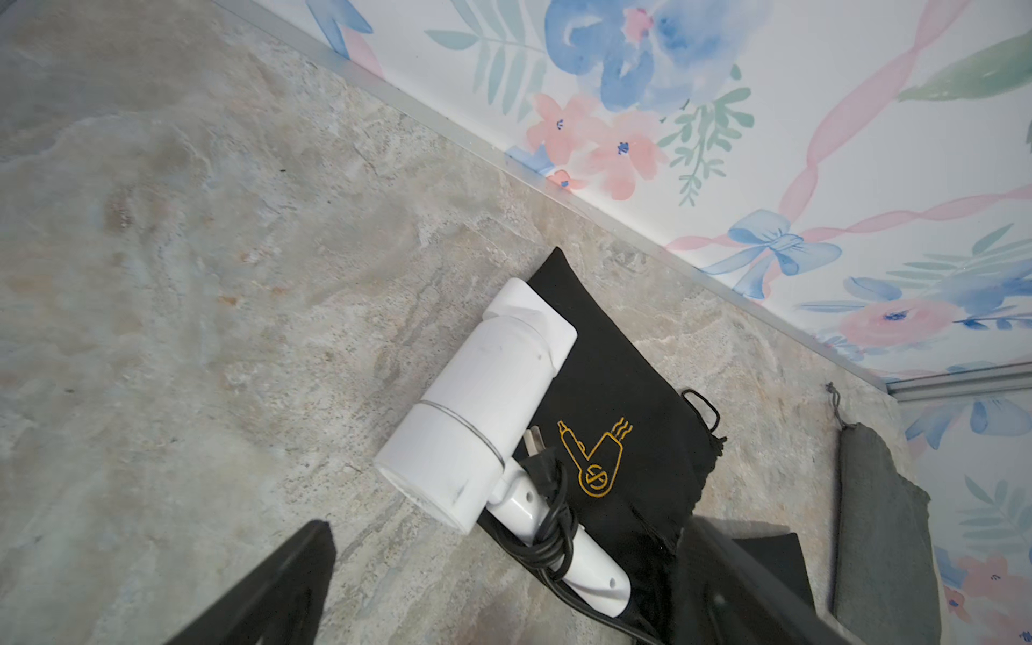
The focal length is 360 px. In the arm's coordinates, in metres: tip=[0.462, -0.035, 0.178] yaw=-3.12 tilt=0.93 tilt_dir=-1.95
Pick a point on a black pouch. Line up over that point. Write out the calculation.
Black pouch: at (629, 435)
Where the gripper would land: (393, 500)
Error right in the image ≈ 0.196 m
Error up in the image ≈ 0.043 m
Image right, in the arm's axes = (cos(yaw), sin(yaw)) = (cos(-3.12), sin(-3.12)) = (-1.000, -0.022)
Image up, in the arm's axes = (-sin(yaw), cos(yaw)) = (0.022, -1.000)
Move = error right × image right + error up × image up = 0.196 × (-1.000, -0.022) + 0.043 × (0.022, -1.000) = (-0.195, -0.047) m
New position = tip + move = (0.462, -0.035) + (-0.195, -0.047) = (0.267, -0.082) m
Length of the move = √((-0.195)² + (-0.047)²) = 0.201 m
Lined up already (within 0.02 m)? 0.201 ≥ 0.02, so no
